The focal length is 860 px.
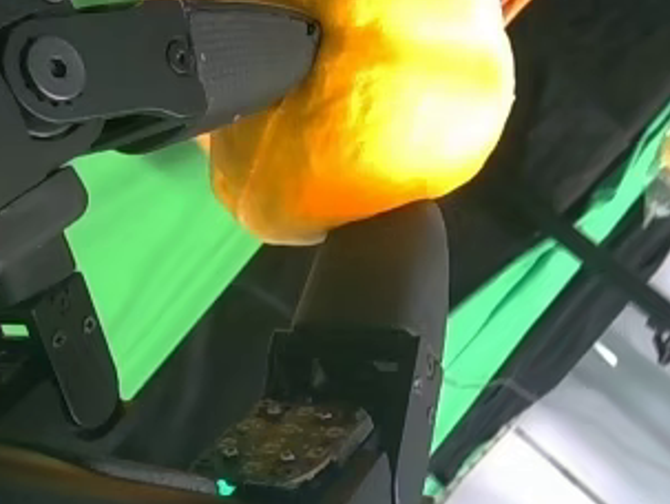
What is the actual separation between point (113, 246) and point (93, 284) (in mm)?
27

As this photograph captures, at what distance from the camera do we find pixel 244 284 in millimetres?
921

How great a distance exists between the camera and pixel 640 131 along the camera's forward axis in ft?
2.879

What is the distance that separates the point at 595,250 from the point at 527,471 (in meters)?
1.183

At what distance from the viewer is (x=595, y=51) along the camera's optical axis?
89.2 centimetres

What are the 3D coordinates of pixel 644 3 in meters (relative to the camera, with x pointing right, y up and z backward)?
(0.312, 0.250, -0.899)

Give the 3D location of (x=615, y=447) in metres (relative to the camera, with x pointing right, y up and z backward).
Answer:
(0.608, -0.426, -1.865)

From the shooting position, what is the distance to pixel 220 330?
0.918 metres

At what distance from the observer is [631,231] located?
108.6 centimetres

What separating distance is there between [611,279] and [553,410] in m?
1.148

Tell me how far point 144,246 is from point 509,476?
1.578 m

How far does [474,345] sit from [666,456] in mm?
925

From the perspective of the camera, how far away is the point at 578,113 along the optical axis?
2.871 feet

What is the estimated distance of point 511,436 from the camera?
1.928 metres

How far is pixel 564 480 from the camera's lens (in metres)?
1.878

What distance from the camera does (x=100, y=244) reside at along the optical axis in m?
0.465

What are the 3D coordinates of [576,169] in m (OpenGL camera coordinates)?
(0.239, 0.081, -0.874)
